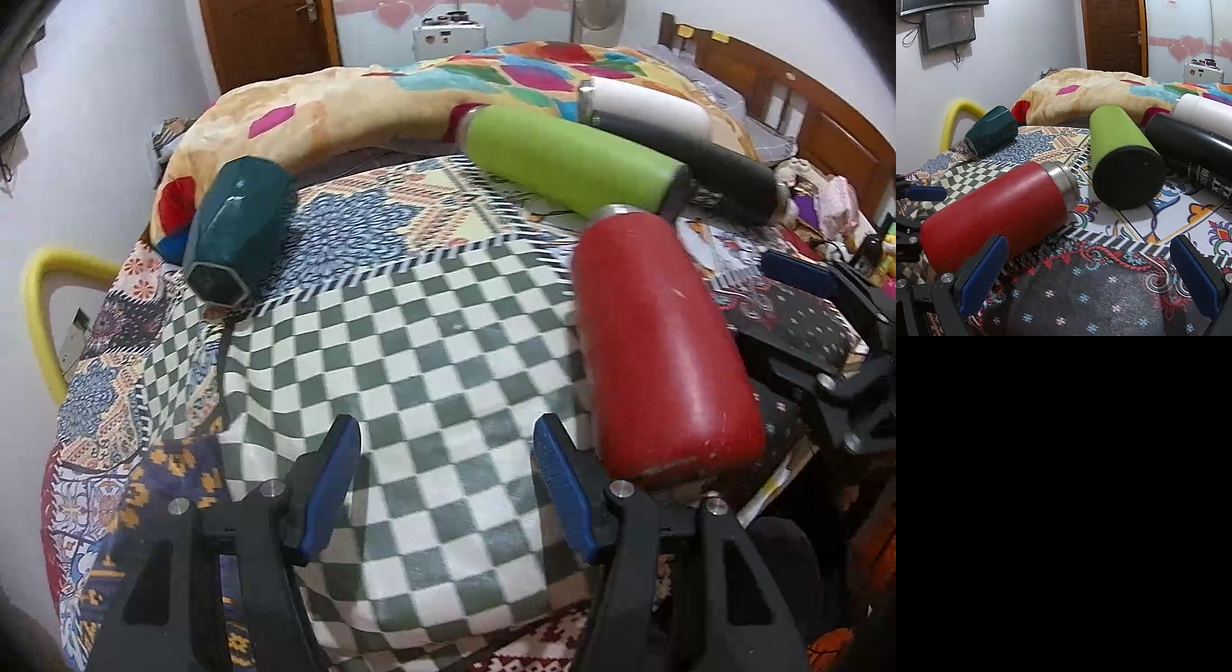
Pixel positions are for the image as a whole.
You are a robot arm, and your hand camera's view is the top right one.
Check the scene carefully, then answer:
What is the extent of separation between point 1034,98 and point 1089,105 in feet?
1.013

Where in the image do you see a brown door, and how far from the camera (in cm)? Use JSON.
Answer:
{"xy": [1112, 22], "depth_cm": 203.4}

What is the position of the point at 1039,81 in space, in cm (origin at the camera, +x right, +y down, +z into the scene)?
(-11.7, -39.4, 81.9)

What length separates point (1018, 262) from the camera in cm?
13.9

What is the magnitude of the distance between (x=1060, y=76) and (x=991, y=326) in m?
0.893

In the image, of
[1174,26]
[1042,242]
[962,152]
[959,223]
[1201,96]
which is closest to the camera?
[959,223]

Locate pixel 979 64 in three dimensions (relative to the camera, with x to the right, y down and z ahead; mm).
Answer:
(-661, -784, 1220)

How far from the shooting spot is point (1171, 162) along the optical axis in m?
0.193

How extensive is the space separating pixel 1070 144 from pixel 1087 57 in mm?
2732

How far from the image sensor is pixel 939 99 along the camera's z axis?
40.15 inches

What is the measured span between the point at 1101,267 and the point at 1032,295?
0.054 m

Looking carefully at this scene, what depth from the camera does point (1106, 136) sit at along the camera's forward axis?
178 millimetres

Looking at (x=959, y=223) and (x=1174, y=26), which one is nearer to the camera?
(x=959, y=223)

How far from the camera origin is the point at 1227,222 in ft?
0.422

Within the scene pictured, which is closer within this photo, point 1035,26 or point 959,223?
point 959,223

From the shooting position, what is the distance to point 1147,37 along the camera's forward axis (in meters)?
1.522

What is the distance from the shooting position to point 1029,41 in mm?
1603

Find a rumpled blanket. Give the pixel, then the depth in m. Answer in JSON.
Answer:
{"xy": [1156, 97], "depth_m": 0.480}

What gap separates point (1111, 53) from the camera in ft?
7.582
